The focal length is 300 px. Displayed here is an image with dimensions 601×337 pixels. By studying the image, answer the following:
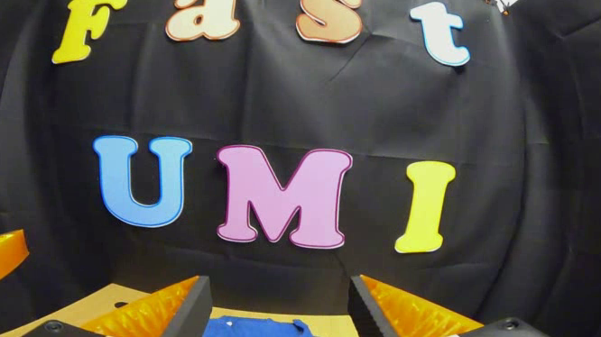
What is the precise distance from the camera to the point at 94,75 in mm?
744

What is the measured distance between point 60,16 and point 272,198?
120.4cm

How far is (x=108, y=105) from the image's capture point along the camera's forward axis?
29.76 inches

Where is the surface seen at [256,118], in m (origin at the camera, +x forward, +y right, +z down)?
(0.776, -0.119, -0.156)

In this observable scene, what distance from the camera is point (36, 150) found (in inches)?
28.96

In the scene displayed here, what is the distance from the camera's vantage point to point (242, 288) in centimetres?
82.5

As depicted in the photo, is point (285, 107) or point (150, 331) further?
point (285, 107)

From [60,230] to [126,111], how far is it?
0.609 meters

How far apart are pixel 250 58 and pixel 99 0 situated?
2.363ft

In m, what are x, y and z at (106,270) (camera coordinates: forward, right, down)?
(0.829, -0.699, 0.446)

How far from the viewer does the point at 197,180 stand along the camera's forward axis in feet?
2.576

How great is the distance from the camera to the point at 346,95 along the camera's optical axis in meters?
0.782

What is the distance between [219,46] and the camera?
2.532 ft

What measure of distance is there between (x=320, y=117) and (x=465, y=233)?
0.614 meters

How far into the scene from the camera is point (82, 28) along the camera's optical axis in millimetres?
727

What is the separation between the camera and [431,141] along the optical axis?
2.576 ft

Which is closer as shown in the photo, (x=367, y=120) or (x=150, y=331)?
(x=150, y=331)

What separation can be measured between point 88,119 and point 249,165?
1.908 feet

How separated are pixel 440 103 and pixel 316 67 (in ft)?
1.299

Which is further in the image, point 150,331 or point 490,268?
point 490,268

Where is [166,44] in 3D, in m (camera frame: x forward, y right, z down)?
(0.754, -0.411, -0.439)
